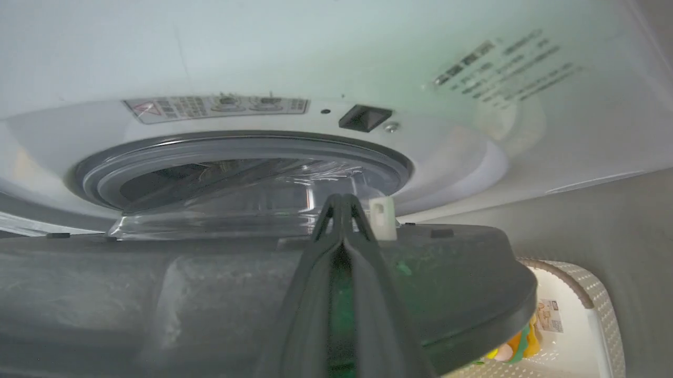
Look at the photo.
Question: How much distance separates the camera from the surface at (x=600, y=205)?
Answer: 38.5 cm

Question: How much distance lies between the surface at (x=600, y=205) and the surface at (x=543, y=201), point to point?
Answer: 7.6 cm

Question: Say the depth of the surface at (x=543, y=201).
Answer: 44.6 cm

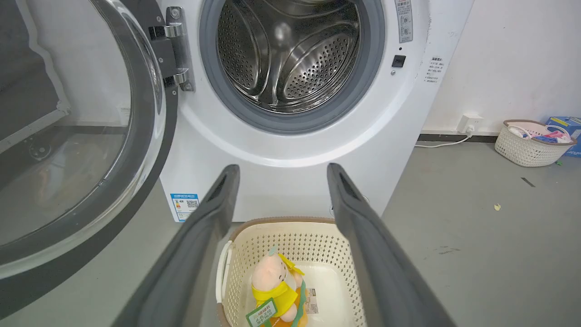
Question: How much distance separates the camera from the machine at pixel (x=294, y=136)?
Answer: 50.1 cm

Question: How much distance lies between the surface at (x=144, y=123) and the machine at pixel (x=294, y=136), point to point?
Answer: 29.3 cm

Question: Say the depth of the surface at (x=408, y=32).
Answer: 39.0 cm

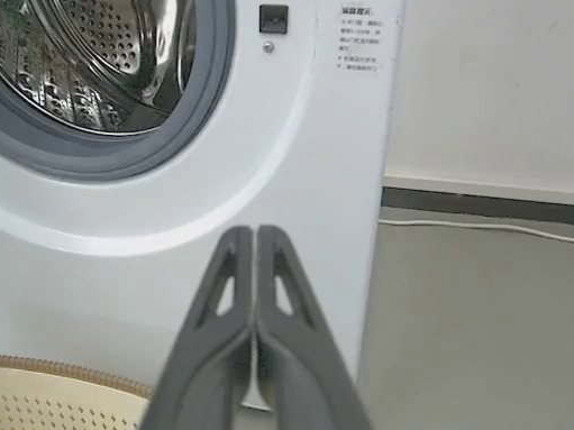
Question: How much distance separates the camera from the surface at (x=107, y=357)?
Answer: 65.3 cm

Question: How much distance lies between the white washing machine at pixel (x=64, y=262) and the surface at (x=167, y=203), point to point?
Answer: 14.6 cm

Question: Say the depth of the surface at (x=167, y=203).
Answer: 53.5 cm

